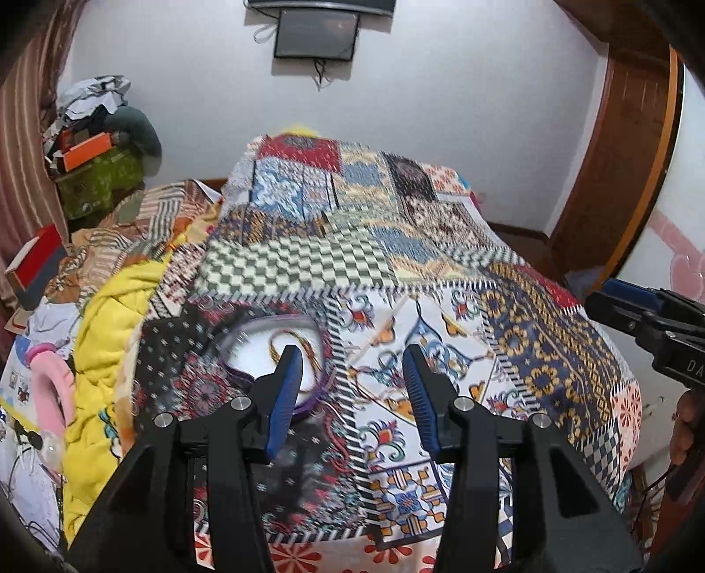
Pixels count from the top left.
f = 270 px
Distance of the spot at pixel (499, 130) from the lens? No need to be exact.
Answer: The spot at pixel (499, 130) has a depth from the camera of 136 cm.
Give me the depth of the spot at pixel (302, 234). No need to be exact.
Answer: The spot at pixel (302, 234) is at a depth of 52 cm.
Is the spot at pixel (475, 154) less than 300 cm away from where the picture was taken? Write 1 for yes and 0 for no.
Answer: 1
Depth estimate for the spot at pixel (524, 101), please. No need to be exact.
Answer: The spot at pixel (524, 101) has a depth from the camera of 121 cm.
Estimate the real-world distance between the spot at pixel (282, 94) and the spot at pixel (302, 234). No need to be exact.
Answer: The spot at pixel (282, 94) and the spot at pixel (302, 234) are 113 cm apart.
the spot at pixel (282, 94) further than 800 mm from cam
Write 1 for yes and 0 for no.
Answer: 1
